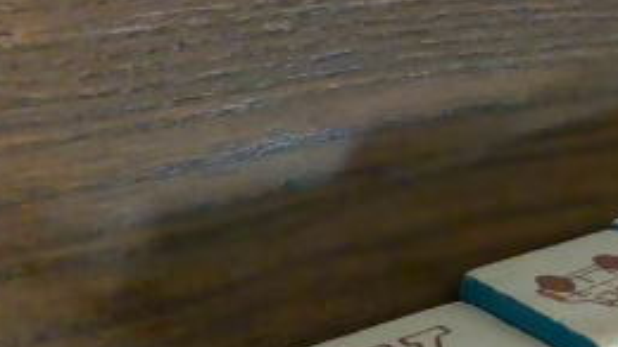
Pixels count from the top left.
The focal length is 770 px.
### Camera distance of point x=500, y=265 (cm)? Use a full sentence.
Relative to the camera, point x=500, y=265 sits at a depth of 11.6 centimetres.

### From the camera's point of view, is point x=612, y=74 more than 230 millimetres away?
no

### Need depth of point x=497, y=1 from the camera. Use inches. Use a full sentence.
The camera is separated from point x=497, y=1 by 4.4 inches.

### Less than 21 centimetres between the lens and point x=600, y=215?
yes

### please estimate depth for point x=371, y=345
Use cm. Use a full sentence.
Point x=371, y=345 lies at roughly 10.3 centimetres from the camera.

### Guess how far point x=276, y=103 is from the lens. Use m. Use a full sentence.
In camera coordinates, point x=276, y=103 has a depth of 0.101 metres.

